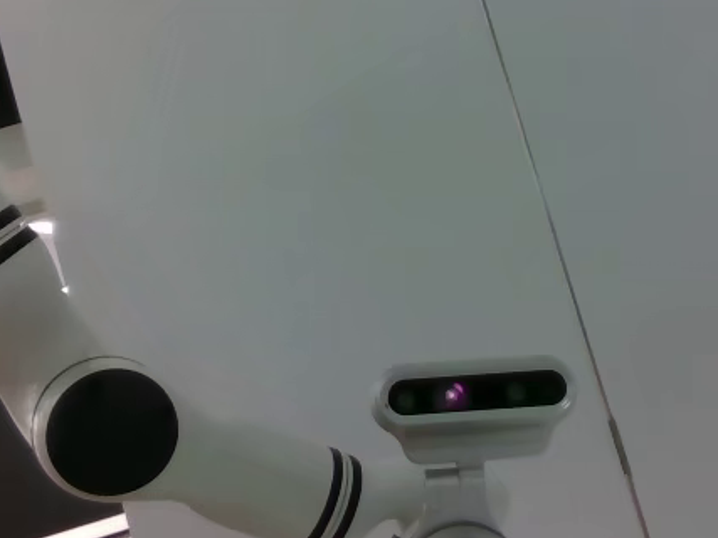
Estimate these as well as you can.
From the viewpoint, the spot at [466, 357] is farther than the spot at [152, 466] by approximately 34.1 centimeters.
The camera's distance to the spot at [528, 219] comes out to 82.9 centimeters.
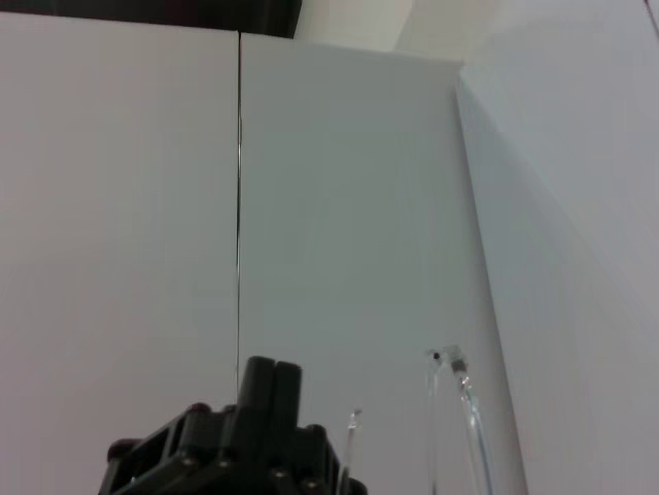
The camera's distance to the spot at [615, 165] comes out to 63.9 centimeters.
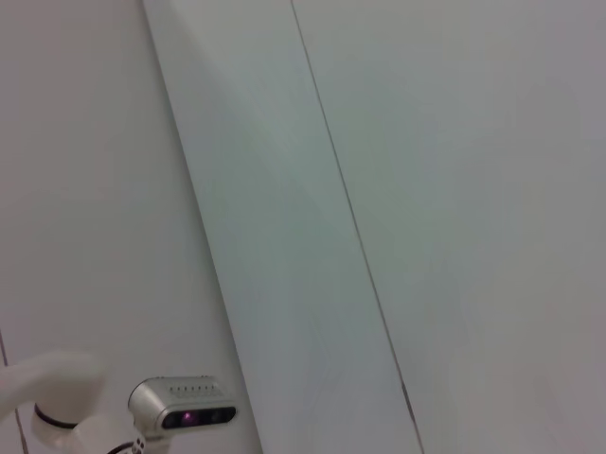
The camera's distance to the spot at [116, 97] comes out to 104.3 centimeters.
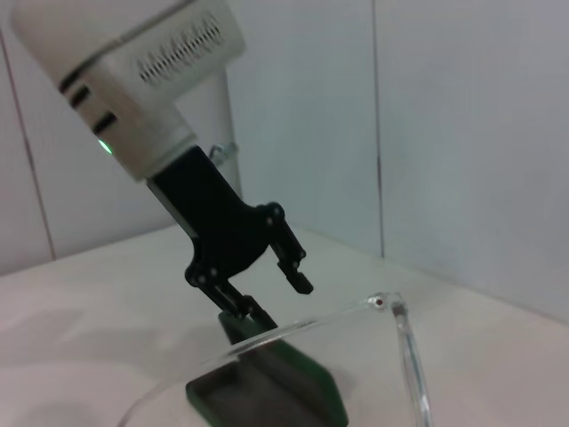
The camera's distance to the spot at [44, 157] comes out to 91.5 centimeters.
